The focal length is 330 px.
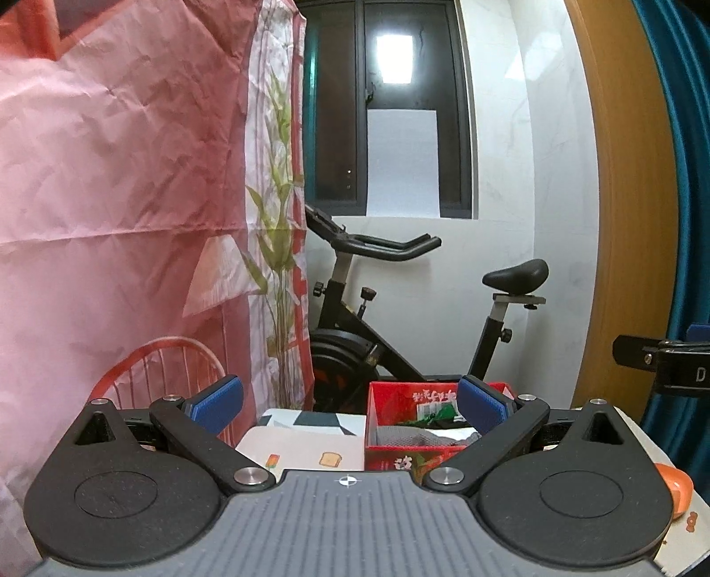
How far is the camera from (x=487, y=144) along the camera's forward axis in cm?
121.7

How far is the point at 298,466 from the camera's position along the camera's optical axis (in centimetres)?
58.6

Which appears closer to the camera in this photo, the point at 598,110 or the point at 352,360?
the point at 598,110

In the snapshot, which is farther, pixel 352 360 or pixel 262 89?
pixel 352 360

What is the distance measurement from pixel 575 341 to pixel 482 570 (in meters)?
1.110

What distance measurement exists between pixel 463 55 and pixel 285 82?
98.3 centimetres

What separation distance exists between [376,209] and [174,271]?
1188 mm

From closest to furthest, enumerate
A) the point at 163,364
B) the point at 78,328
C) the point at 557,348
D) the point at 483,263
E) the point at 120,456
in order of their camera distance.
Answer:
the point at 120,456 < the point at 78,328 < the point at 163,364 < the point at 557,348 < the point at 483,263

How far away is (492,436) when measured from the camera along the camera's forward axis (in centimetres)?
7.3

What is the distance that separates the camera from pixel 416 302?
140.1cm

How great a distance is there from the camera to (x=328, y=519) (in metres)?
0.048

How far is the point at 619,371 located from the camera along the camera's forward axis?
73.6 centimetres

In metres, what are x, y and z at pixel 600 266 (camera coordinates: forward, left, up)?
(0.734, -0.710, 0.094)

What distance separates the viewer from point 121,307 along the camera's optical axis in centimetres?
31.8

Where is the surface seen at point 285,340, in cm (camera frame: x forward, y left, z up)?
(89.2, 17.1, -11.1)

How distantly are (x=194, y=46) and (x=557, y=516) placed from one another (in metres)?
0.602

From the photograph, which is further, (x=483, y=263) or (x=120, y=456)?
(x=483, y=263)

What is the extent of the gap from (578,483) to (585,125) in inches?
43.73

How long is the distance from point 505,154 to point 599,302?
785 mm

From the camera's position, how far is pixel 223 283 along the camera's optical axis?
1.855ft

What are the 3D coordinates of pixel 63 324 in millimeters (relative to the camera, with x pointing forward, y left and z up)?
(229, 273, -24)

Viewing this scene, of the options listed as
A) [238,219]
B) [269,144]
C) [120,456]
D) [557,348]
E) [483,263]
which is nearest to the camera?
[120,456]

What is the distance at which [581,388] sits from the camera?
0.805 meters
